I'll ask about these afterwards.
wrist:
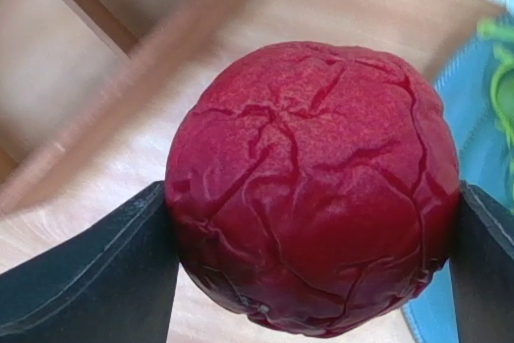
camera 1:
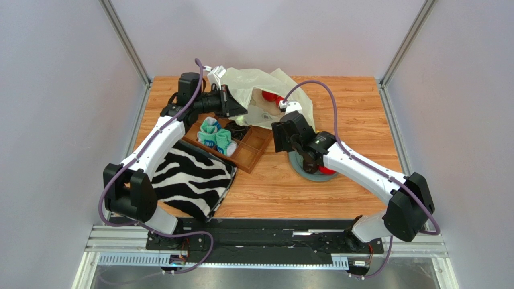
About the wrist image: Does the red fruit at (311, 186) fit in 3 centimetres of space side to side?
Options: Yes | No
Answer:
No
